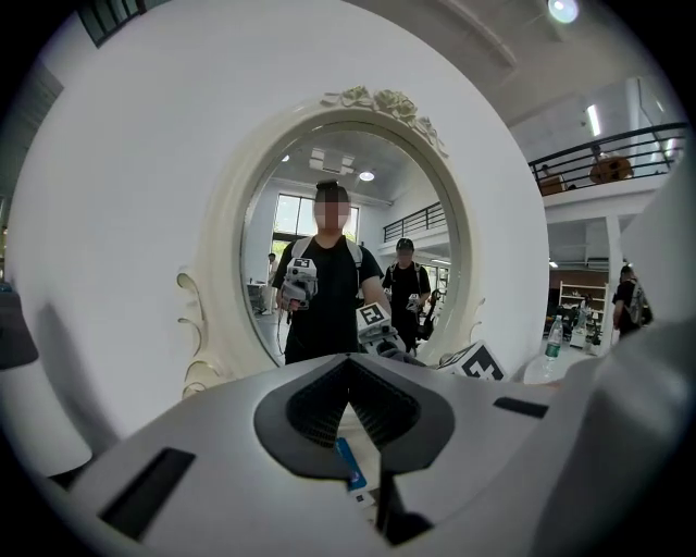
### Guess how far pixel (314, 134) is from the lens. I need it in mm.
approximately 251 mm

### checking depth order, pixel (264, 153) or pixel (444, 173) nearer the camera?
pixel (264, 153)

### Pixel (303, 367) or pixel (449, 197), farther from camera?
pixel (449, 197)

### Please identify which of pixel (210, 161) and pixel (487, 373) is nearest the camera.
pixel (487, 373)

